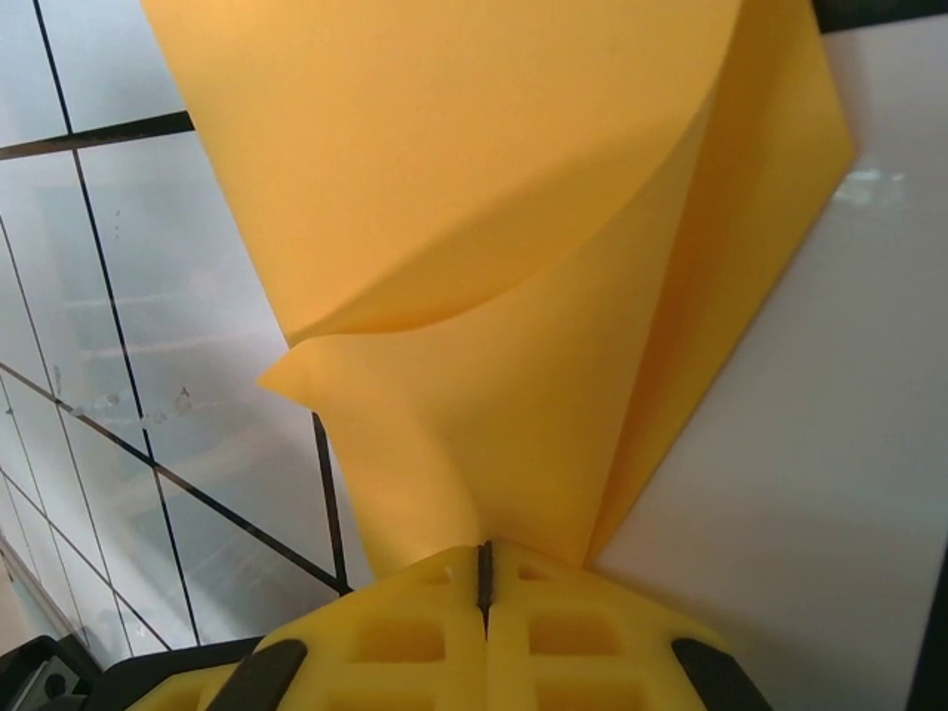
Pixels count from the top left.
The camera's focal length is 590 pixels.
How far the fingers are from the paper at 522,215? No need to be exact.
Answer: 6 centimetres
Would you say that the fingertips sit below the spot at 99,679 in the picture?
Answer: no
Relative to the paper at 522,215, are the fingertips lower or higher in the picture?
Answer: lower
